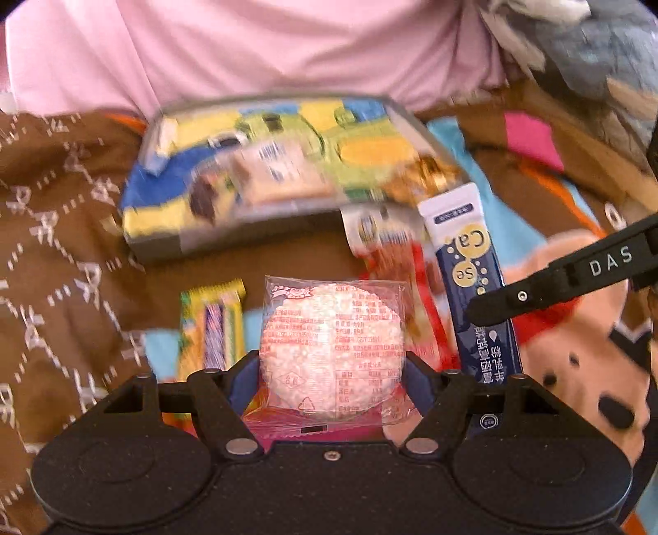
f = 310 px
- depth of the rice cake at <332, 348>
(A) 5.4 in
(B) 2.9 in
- (A)
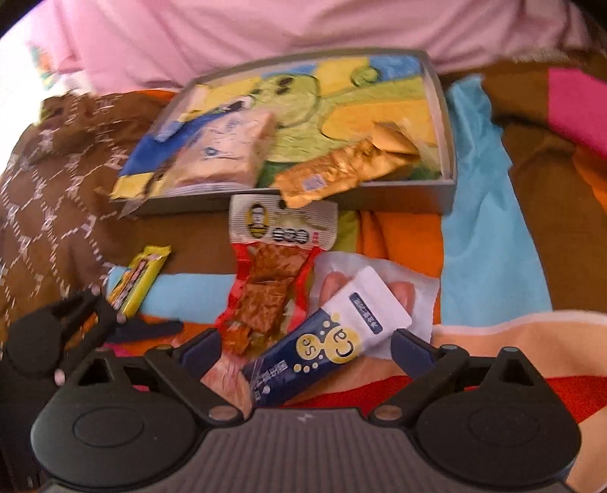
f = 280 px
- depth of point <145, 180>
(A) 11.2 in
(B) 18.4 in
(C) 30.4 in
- (A)
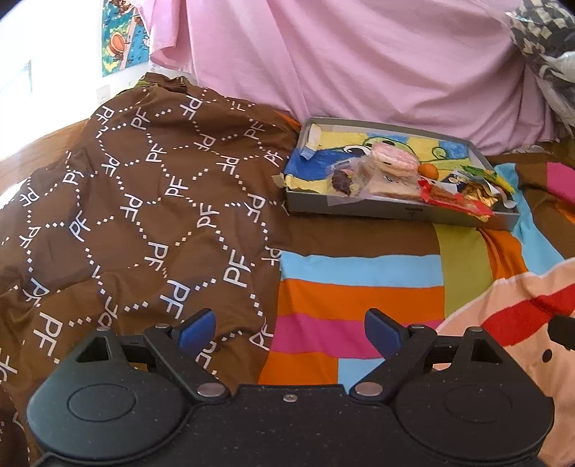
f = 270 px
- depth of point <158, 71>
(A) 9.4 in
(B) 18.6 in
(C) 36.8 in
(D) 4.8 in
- (B)
